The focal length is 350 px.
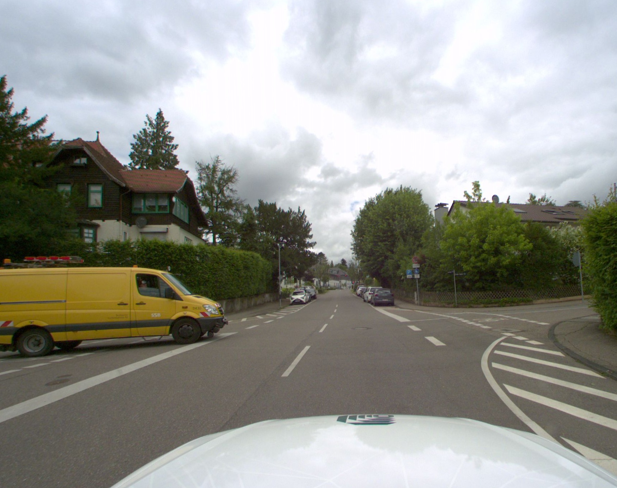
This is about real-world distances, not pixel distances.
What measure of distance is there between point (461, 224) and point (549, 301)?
307 inches

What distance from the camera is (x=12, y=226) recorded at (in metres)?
17.0

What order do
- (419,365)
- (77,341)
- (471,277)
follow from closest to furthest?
(419,365), (77,341), (471,277)

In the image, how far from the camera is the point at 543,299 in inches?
827

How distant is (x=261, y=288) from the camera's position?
3459 cm

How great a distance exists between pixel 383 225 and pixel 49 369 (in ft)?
128

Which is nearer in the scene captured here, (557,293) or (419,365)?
(419,365)

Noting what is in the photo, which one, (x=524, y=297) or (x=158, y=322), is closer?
(x=158, y=322)

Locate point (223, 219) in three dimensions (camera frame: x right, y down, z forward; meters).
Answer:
(-11.07, -3.09, 50.43)

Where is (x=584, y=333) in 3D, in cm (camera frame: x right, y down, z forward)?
(714, 225, 787)

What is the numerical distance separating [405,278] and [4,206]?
2768cm

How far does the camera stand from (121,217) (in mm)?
29380

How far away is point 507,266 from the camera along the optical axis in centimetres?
2198

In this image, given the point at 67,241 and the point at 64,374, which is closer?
the point at 64,374

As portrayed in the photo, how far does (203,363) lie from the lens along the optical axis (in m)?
7.35

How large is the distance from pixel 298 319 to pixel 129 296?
907cm

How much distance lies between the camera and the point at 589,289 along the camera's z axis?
24.0ft

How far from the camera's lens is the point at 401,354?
23.7 feet

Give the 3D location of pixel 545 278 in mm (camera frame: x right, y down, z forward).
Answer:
(15990, 2221, 21214)

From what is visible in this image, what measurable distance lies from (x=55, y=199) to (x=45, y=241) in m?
2.37

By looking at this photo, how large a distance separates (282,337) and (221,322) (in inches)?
80.3

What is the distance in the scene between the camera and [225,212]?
169 feet

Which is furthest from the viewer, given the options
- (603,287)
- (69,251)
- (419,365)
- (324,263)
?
(324,263)
